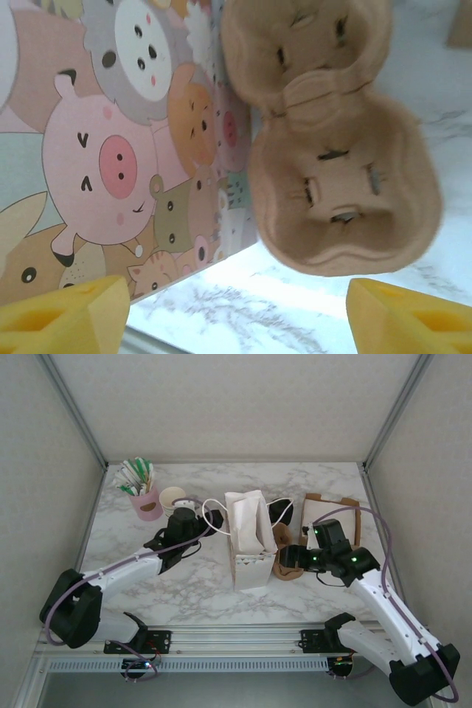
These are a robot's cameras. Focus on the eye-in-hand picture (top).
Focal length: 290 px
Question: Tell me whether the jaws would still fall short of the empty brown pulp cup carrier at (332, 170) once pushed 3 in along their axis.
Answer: Yes.

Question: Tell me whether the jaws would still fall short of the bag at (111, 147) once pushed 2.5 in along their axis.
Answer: No.

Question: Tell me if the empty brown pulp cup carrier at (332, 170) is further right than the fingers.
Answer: Yes.

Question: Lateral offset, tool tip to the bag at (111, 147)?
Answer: Left: 53 mm.

